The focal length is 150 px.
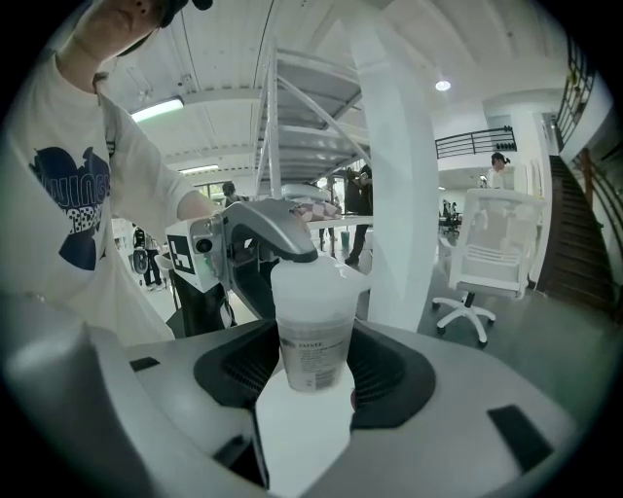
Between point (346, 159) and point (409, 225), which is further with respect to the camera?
point (346, 159)

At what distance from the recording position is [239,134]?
7.961ft

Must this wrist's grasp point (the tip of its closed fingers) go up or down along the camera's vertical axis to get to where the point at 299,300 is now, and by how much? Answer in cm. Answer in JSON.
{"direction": "up", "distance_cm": 2.5}

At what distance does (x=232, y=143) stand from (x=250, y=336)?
399.2 cm

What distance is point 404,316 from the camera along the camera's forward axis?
2.018 feet

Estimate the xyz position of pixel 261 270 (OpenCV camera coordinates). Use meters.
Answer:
(-0.064, 0.030, 0.182)

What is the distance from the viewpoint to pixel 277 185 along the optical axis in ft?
1.644

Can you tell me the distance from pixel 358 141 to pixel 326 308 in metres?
0.850

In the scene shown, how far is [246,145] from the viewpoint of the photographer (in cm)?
291.6

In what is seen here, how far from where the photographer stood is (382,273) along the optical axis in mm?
677

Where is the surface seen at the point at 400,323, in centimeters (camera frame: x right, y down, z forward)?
(43.7, 37.4, 61.6)

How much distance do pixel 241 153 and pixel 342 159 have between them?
3.165m

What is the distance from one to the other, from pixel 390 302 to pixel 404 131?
2.429 feet

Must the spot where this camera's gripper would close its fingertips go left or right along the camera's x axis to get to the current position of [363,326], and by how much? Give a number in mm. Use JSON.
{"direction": "right", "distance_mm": 42}

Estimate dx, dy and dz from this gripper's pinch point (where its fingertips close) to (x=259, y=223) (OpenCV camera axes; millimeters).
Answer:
(-33, -72, 1)

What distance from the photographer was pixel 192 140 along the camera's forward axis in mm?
2145

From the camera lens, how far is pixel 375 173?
60.9 cm

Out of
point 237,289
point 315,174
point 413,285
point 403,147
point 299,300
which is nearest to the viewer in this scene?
point 299,300

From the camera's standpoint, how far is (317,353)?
8.1cm

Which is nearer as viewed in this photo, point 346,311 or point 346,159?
point 346,311

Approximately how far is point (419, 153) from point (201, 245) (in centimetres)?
71.9

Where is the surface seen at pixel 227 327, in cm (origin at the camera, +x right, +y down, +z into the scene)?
(-50.8, 48.0, 75.2)

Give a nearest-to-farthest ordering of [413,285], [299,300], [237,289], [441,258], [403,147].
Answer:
1. [299,300]
2. [237,289]
3. [403,147]
4. [413,285]
5. [441,258]

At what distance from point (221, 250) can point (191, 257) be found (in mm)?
35

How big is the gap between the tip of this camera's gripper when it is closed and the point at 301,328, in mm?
30

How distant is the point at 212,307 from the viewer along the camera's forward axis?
2.206ft

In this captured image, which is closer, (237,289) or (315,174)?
(237,289)
